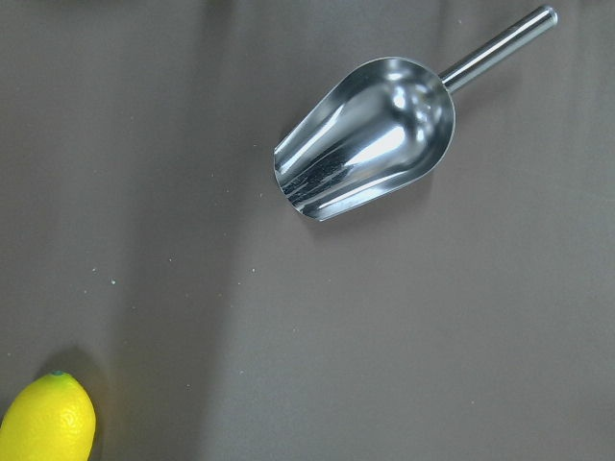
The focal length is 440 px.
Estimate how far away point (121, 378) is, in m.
0.374
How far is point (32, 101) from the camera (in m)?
0.373
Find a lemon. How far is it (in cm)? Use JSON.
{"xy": [50, 420], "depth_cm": 32.5}
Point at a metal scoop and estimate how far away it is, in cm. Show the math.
Pixel: (381, 130)
Opposite edges: (380, 58), (451, 139)
Size in the image = √((451 - 380)² + (139 - 58)²) = 108 px
Real size ≈ 8.2 cm
Distance from the camera = focal length × real size / size in the image = 440 × 8.2 / 108 = 33.4 cm
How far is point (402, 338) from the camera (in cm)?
37.9
